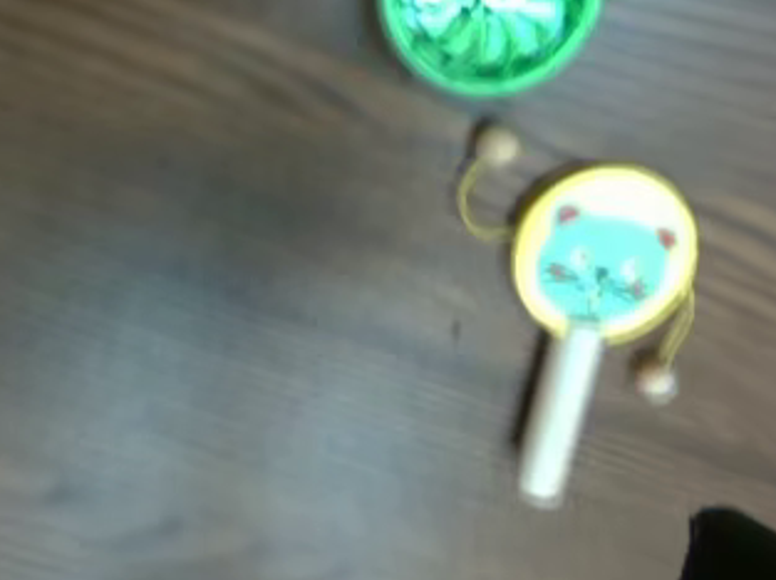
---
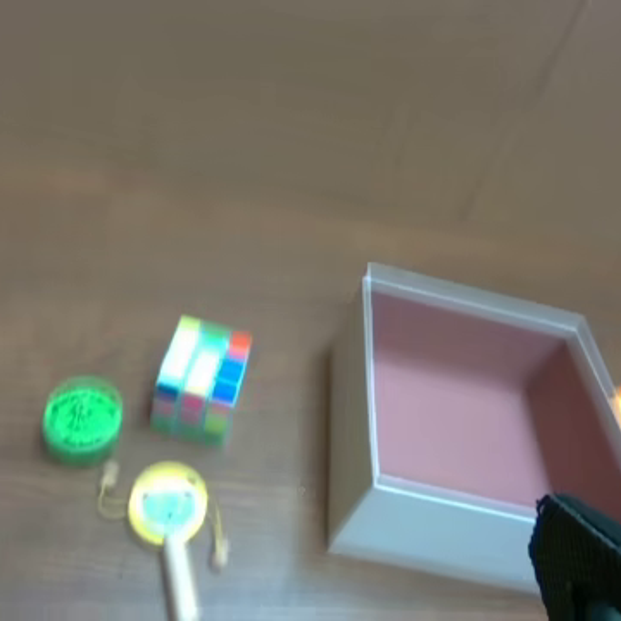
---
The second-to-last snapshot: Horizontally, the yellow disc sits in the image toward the right.
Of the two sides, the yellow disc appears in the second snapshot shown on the left.
